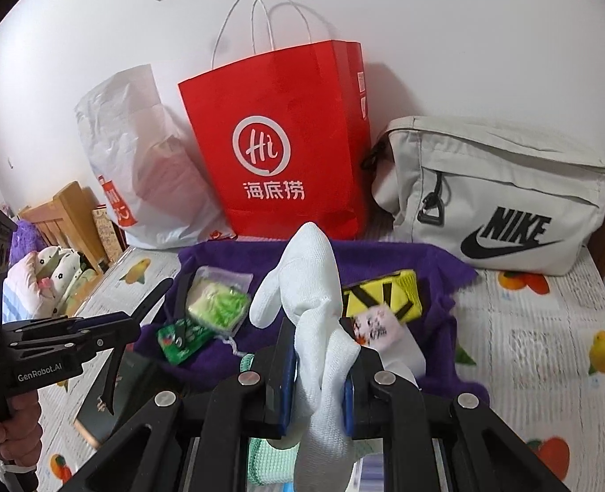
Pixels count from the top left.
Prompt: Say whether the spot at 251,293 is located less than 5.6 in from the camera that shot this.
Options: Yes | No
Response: No

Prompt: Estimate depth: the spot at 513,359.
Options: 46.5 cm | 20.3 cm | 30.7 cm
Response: 20.3 cm

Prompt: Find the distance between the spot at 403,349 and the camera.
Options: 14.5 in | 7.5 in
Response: 7.5 in

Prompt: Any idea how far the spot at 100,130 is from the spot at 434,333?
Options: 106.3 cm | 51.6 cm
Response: 51.6 cm

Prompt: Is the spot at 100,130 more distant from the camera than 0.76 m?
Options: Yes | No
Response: No

